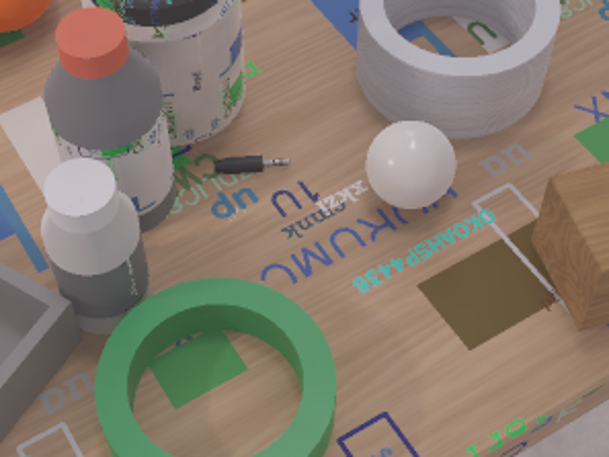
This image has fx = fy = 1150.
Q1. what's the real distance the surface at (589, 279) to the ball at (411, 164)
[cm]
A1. 9.5 cm

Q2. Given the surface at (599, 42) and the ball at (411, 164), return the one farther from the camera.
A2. the surface at (599, 42)

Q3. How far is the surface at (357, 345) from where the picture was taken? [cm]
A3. 53.1 cm

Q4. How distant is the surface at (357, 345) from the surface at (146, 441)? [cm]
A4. 11.0 cm

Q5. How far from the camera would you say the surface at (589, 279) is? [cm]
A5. 50.9 cm

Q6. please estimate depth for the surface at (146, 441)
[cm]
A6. 47.8 cm

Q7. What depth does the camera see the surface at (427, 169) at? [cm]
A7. 54.3 cm

